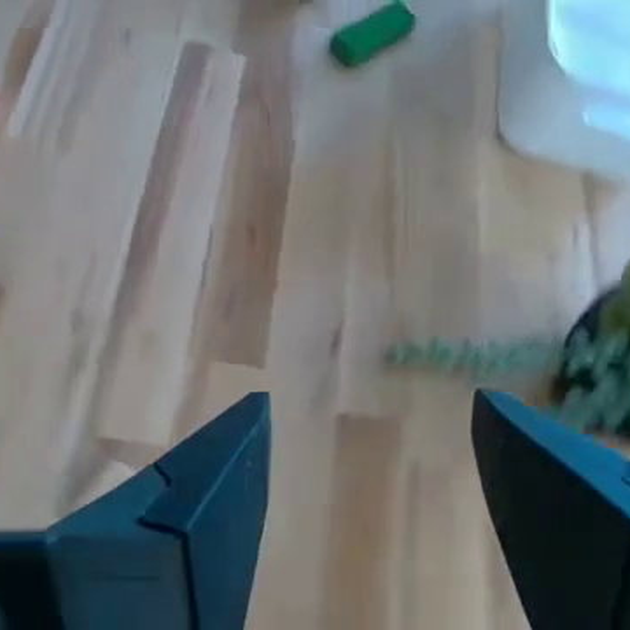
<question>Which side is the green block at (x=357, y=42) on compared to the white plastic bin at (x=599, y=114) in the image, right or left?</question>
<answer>left</answer>
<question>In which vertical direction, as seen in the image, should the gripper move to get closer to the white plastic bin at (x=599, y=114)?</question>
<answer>up</answer>
